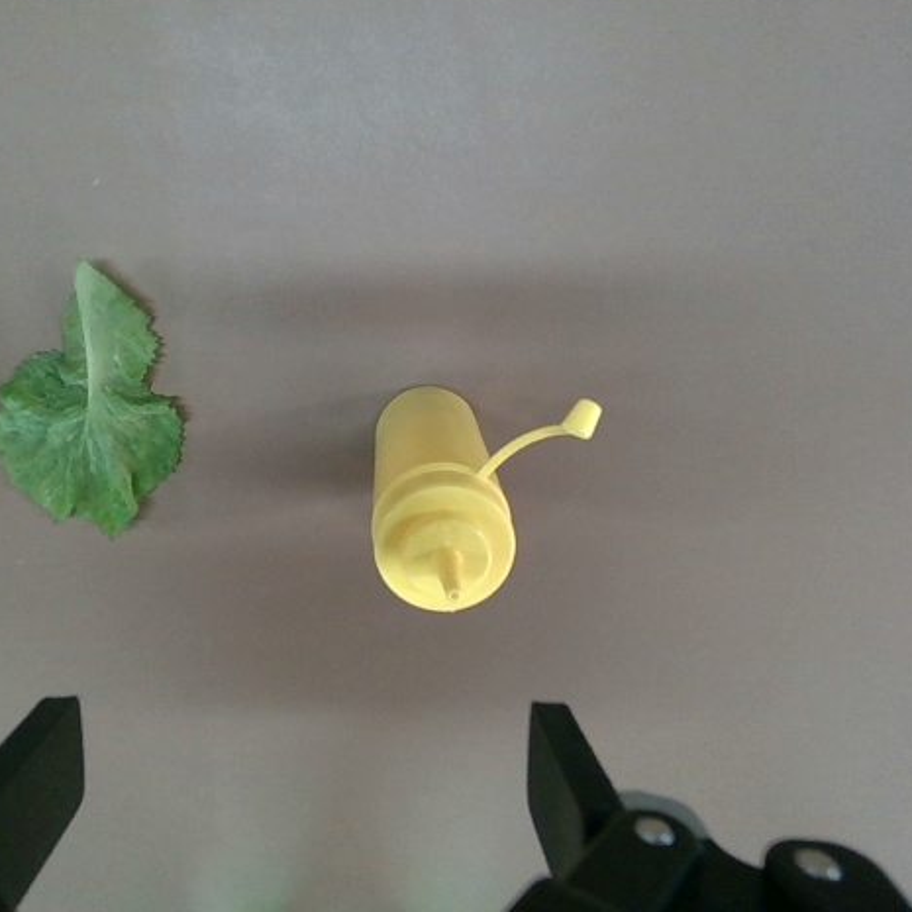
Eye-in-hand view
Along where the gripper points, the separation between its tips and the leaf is 31.7 cm.
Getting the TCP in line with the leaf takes 16.3 cm to the left and 2.8 cm up.
